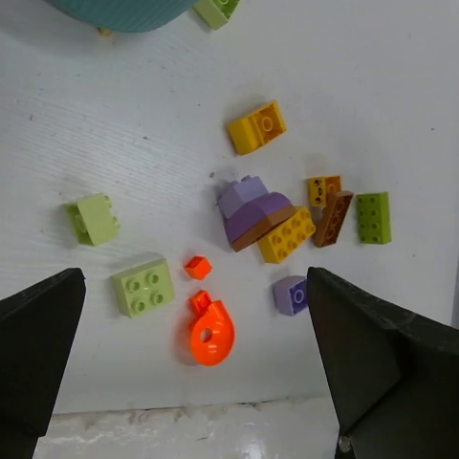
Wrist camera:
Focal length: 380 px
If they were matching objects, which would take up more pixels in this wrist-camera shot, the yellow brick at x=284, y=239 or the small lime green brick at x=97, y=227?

the small lime green brick

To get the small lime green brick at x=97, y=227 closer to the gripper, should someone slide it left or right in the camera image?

right

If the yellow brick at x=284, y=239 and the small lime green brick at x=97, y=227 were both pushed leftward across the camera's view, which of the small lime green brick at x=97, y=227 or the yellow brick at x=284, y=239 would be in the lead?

the small lime green brick

